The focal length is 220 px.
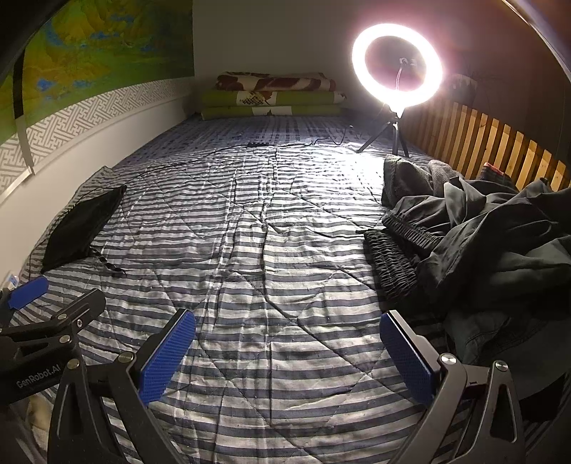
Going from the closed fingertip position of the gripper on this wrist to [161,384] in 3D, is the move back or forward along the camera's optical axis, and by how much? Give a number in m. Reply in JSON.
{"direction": "back", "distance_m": 0.066}

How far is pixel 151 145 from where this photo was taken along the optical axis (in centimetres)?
83.7

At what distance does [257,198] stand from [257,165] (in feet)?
0.50

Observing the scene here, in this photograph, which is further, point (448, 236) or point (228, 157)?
point (228, 157)

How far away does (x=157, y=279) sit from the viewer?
0.27 m

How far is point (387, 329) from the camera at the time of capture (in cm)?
9.7

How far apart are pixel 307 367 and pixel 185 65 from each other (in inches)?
59.24

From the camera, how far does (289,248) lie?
0.32 m

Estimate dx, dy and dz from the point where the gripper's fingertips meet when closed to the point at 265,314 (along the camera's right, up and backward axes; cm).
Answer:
(-2.5, -4.4, -10.7)

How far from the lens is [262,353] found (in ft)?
0.66

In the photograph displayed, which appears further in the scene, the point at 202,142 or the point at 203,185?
the point at 202,142

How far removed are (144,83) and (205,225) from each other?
93.9cm

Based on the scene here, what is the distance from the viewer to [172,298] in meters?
0.25

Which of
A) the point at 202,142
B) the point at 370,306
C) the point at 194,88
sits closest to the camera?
the point at 370,306

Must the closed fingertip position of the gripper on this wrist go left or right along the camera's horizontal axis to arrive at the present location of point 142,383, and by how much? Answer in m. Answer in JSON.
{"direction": "left", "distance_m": 0.051}

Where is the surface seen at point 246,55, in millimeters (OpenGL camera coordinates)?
(-269, 1226, -1038)

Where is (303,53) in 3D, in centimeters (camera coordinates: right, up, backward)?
(10.5, 120.9, -101.6)

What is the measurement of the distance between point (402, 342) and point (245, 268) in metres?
0.23

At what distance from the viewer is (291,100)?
109.9 centimetres

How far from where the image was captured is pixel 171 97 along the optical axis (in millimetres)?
900

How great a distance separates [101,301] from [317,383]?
30.1 cm

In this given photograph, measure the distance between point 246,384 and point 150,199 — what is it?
0.46 meters

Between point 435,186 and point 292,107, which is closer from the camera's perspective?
point 435,186

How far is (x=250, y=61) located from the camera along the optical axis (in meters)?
1.07

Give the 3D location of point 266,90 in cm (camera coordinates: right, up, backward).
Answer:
(-12.3, 89.1, -107.0)

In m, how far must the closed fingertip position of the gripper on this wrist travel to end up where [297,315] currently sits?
0.12

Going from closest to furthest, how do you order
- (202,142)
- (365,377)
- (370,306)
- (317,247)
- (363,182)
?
(365,377), (370,306), (317,247), (363,182), (202,142)
